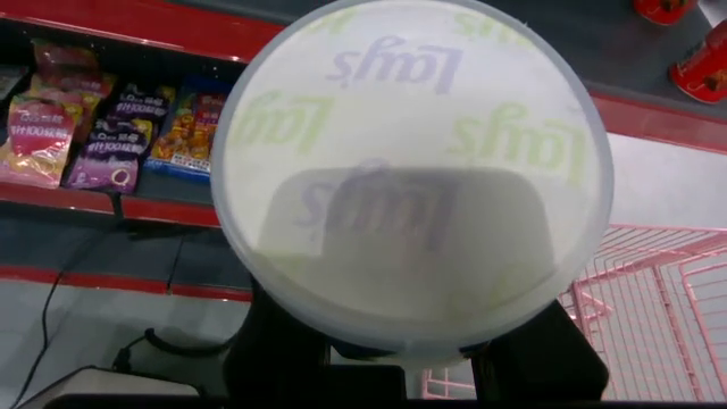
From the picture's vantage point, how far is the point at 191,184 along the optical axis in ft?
2.350

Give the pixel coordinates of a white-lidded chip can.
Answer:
(410,170)

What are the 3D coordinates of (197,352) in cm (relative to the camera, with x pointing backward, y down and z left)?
(-102.3, 39.4, 45.5)

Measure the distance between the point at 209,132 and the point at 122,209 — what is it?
219 millimetres

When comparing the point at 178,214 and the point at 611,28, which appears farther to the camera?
the point at 178,214

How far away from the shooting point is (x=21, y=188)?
26.52 inches

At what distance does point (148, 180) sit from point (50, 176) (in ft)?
0.538

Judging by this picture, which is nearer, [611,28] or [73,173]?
[611,28]

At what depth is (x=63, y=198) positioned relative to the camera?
2.268 ft

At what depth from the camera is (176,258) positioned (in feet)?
3.430

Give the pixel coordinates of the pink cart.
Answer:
[670,308]

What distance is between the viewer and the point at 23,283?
102.5cm

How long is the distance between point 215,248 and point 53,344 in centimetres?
46.7

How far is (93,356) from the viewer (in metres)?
0.984

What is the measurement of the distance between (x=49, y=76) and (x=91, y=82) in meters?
0.083

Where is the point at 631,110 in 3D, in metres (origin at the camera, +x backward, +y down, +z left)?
(-0.437, -0.116, -0.315)

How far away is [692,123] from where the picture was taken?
0.455 m

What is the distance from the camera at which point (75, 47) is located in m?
0.763
